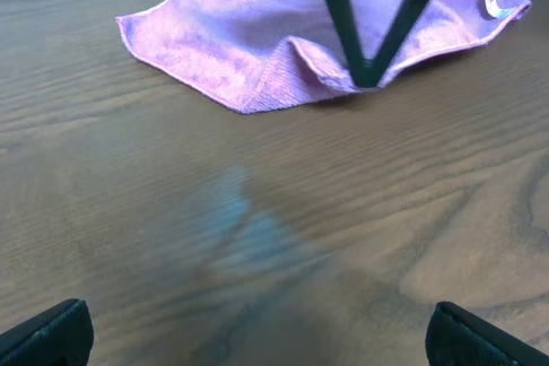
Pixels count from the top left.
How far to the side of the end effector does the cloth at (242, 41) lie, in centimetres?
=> left: 1.2 cm
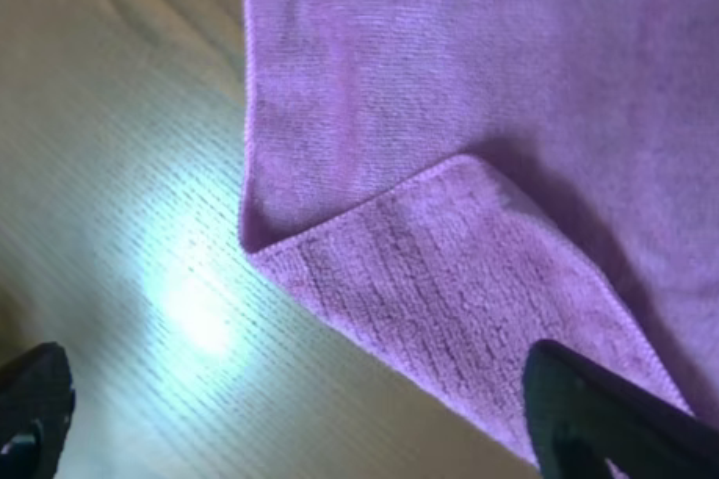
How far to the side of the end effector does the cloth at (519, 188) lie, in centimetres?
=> right: 8.9 cm
